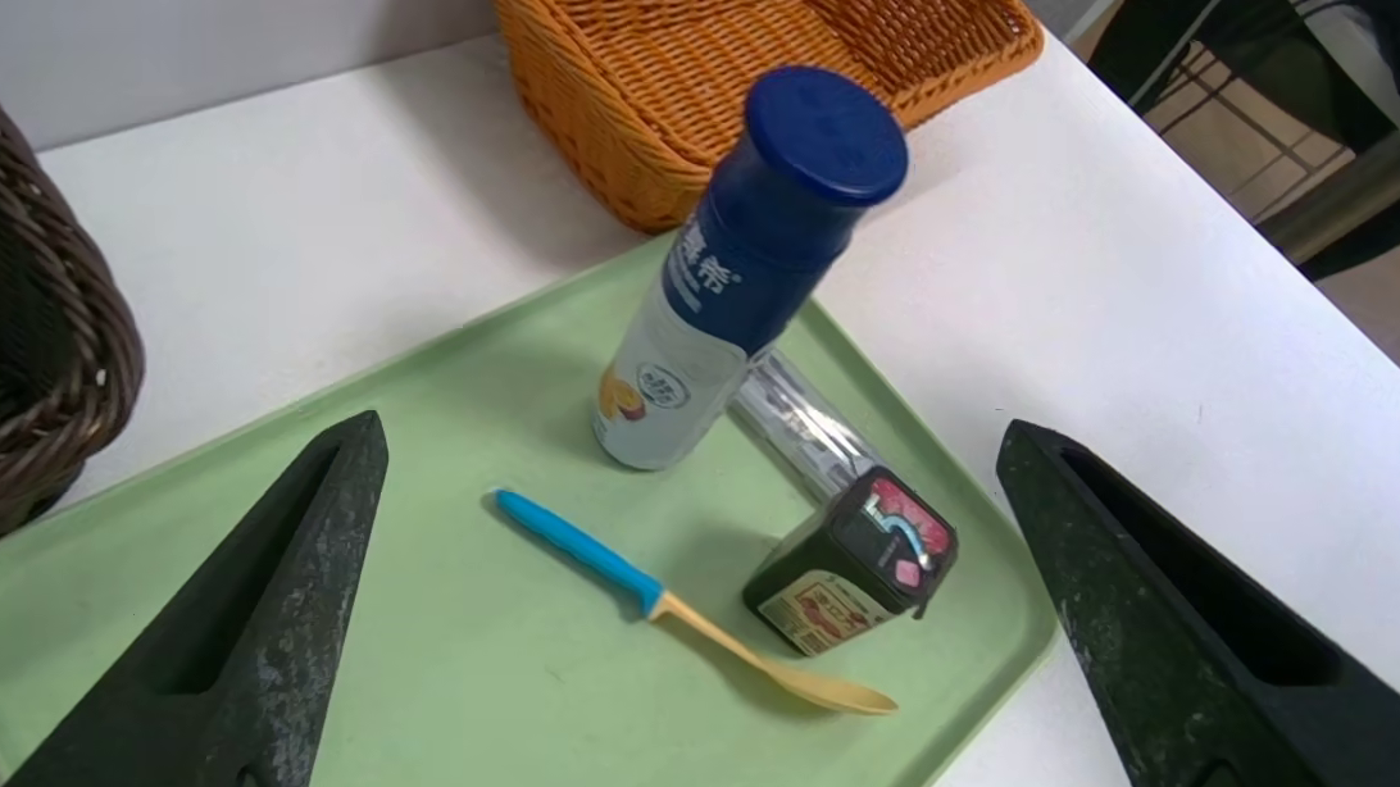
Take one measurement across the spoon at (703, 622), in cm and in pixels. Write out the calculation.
Actual size ≈ 16.3 cm
Endpoints: (501, 511), (870, 714)
Size in the image = √((870 − 501)² + (714 − 511)²) = 421 px
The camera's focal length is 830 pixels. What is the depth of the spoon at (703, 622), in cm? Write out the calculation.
Depth = focal length × actual size / size in the image = 830 × 16.3 / 421 = 32.1 cm
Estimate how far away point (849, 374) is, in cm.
42.0
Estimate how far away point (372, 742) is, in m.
0.287
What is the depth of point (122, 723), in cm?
7.0
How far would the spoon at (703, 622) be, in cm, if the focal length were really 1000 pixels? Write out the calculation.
Depth = focal length × actual size / size in the image = 1000 × 16.3 / 421 = 38.7 cm
